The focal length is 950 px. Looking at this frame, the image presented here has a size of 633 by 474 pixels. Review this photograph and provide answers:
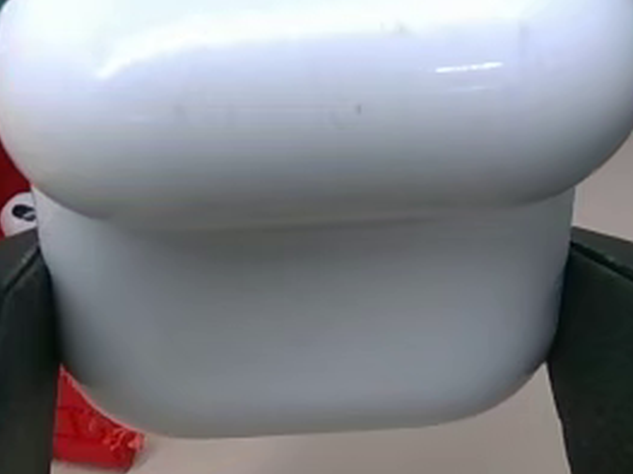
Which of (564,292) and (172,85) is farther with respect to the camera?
(564,292)

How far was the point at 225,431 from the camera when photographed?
92 millimetres

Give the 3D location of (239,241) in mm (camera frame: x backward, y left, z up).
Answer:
(-81, 7, 0)

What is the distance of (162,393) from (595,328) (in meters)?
0.04

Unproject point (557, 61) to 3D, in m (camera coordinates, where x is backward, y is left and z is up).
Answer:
(-0.070, -0.017, 0.013)

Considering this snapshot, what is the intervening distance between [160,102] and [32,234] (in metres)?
0.03

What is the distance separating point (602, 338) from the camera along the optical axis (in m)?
0.09

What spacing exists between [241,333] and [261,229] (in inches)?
0.42

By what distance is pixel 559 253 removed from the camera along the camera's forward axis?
89 millimetres

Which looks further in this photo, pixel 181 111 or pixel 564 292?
pixel 564 292

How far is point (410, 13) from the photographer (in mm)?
70

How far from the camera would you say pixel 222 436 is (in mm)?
93

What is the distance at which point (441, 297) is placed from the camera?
0.283ft

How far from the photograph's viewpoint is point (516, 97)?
7.0 centimetres

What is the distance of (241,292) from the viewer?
8.3cm

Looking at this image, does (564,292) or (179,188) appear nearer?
(179,188)

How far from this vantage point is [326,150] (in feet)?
0.23

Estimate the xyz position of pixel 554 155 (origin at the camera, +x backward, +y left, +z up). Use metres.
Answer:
(-0.072, -0.017, 0.006)

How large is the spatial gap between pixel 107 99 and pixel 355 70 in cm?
1.8
